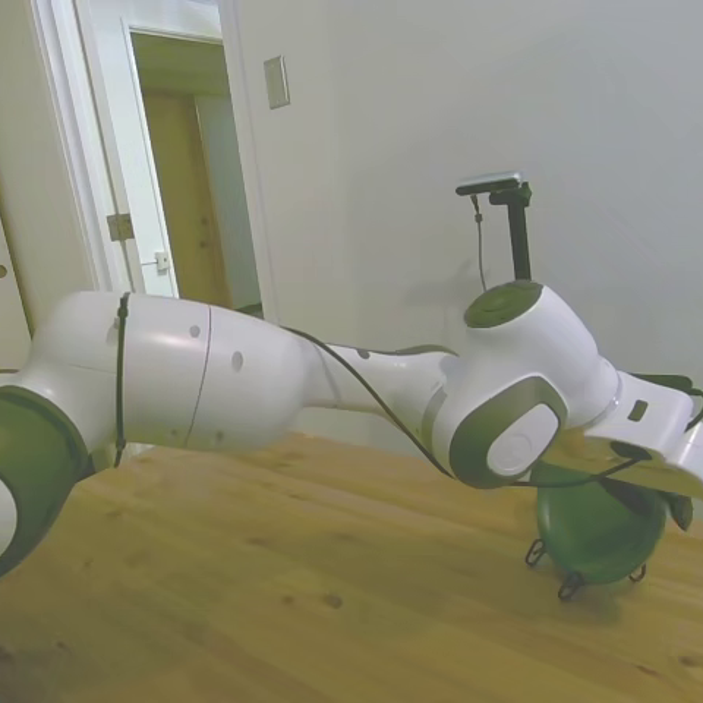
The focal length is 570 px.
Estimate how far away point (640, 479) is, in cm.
54.6
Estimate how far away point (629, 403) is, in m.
0.50
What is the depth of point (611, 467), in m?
0.56
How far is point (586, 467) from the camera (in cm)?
59.8
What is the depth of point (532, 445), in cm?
47.0
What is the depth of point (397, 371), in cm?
56.8
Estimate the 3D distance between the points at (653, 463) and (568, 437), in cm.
6.7
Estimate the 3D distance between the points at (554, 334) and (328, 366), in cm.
19.4
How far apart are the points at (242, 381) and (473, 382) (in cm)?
20.0
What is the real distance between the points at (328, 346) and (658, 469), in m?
0.32
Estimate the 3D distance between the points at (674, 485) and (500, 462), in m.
0.18
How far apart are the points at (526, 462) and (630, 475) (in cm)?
15.4
